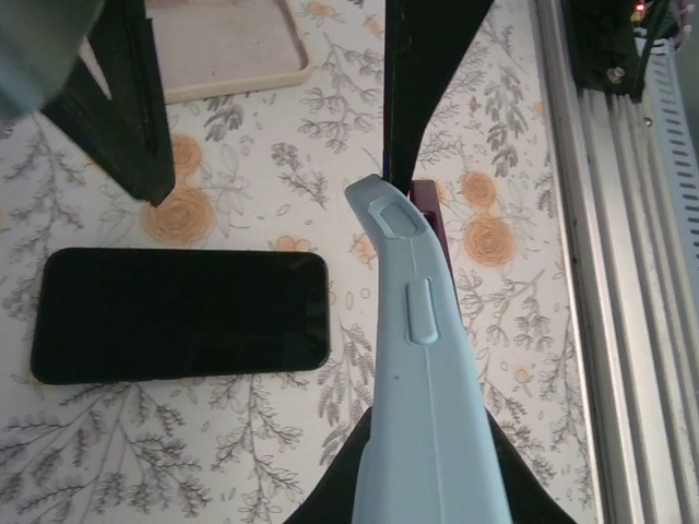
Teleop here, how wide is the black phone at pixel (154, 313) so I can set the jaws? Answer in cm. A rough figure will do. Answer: Close to 7 cm.
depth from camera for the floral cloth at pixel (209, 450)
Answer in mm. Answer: That's 248 mm.
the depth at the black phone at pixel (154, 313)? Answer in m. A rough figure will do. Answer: Estimated at 0.25 m.
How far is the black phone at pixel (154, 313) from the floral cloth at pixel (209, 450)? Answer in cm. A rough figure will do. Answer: Roughly 8 cm in a straight line.
